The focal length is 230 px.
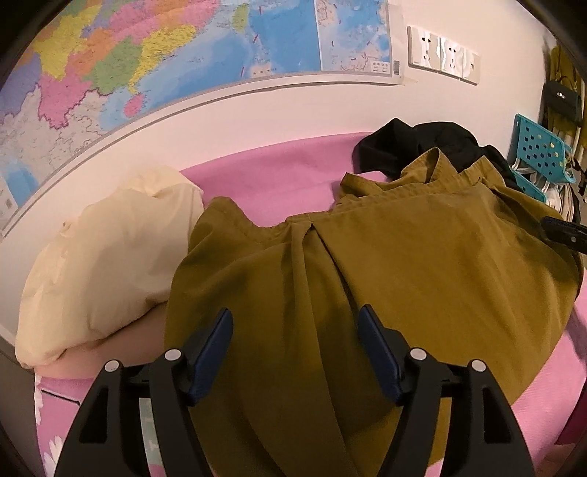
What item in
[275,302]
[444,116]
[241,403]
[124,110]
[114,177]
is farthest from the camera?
[444,116]

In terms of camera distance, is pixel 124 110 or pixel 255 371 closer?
pixel 255 371

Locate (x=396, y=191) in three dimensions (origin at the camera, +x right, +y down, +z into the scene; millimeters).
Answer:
(110, -64, 215)

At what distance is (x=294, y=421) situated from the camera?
0.086 m

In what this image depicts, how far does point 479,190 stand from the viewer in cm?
19.2

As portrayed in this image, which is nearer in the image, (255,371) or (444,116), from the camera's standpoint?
(255,371)

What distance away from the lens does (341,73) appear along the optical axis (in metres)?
0.260

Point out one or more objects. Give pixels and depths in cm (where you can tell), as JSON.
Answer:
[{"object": "box pleat", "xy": [312, 229], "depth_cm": 18.7}, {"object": "coloured map", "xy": [146, 66]}, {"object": "olive-brown garment", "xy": [385, 293], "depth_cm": 13.5}, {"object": "cream pillow", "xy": [109, 257], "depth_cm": 14.0}, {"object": "teal perforated basket", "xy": [542, 150]}, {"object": "bed", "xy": [278, 161], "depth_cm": 31.3}]

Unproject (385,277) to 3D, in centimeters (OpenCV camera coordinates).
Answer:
(6.3, 1.8, 14.4)

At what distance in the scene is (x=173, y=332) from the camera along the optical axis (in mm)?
111

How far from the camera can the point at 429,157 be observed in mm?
251

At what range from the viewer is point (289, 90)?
26.2 cm

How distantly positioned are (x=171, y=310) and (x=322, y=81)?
0.344 m

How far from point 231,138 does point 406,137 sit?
26.6 centimetres

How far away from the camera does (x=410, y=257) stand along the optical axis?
0.502 feet

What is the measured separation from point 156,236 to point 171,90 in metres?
0.208

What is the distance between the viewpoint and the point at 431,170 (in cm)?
24.4
